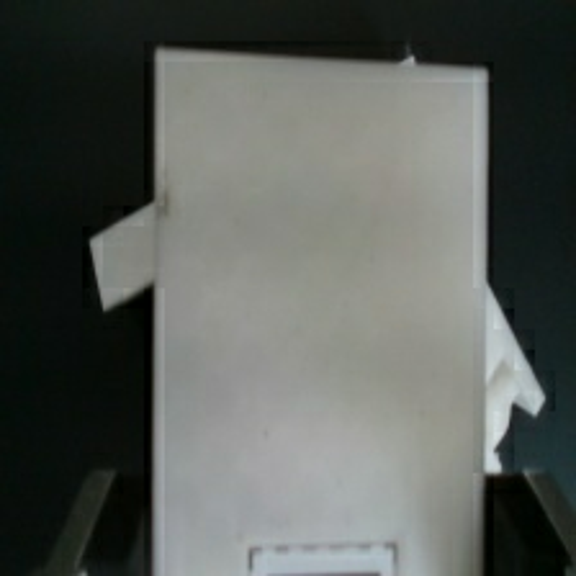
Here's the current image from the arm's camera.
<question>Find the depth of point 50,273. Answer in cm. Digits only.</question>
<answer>23.1</answer>
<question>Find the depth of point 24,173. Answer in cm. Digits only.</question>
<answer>22.9</answer>
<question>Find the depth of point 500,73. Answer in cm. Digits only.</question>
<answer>23.7</answer>
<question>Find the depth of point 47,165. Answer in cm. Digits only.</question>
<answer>22.9</answer>
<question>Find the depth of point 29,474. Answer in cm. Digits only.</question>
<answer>23.5</answer>
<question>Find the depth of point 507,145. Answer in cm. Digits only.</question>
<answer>23.9</answer>
